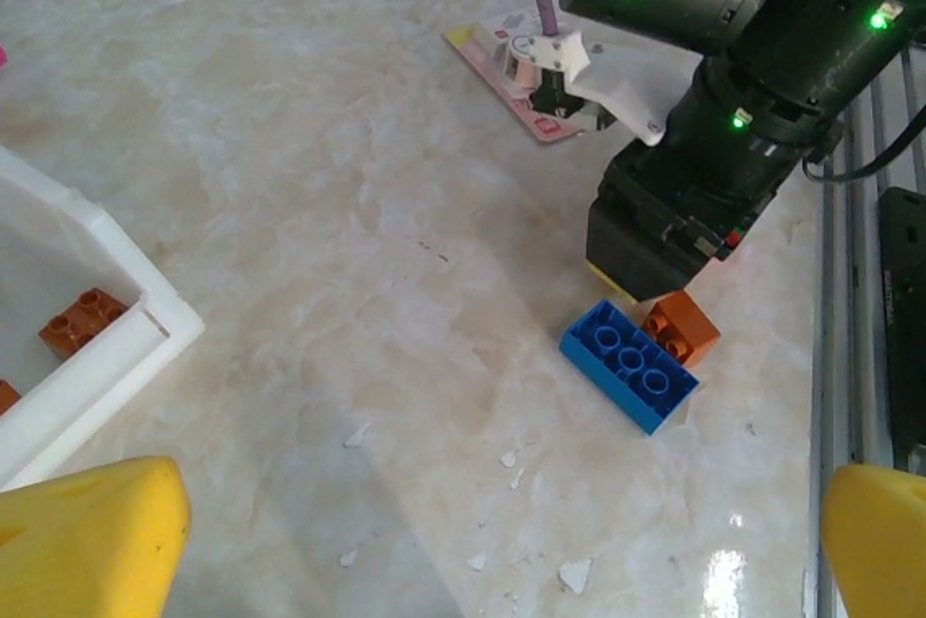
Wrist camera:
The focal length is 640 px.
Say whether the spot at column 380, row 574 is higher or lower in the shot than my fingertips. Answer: lower
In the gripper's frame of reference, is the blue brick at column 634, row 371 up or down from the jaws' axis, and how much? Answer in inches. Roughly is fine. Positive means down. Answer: 5
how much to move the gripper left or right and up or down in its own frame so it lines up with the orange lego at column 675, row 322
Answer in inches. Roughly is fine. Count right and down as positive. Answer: [3, 4]
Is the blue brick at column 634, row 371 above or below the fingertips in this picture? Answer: above
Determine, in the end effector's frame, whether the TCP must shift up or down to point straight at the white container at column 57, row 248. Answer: down
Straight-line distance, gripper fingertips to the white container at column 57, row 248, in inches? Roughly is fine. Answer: 12
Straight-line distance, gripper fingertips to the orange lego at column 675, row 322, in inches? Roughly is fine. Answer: 10
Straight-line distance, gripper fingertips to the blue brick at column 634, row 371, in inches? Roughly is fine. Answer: 9
